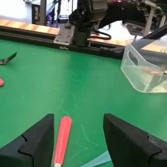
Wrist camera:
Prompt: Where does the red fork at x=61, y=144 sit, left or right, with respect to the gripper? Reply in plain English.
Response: Relative to my fingers, the red fork at x=61, y=144 is on my left.

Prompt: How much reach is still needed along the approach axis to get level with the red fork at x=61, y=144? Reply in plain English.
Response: The remaining forward travel before the fingers are even with the red fork at x=61, y=144 is 123mm.

